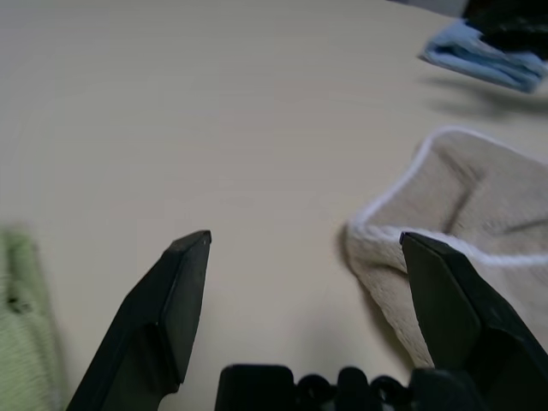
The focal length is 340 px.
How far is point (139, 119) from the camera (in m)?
0.360
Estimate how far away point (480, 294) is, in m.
0.081
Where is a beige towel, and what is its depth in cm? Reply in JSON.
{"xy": [471, 193], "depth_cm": 30.5}
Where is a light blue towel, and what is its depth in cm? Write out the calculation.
Pixel: (457, 50)
Opposite edges: (435, 36), (537, 84)
Size in the image = √((537 − 435)² + (84 − 36)²) = 113 px
Actual size ≈ 15.5 cm
Depth = focal length × actual size ÷ size in the image = 340 × 15.5 ÷ 113 = 46.6 cm
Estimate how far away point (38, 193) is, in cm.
27.1
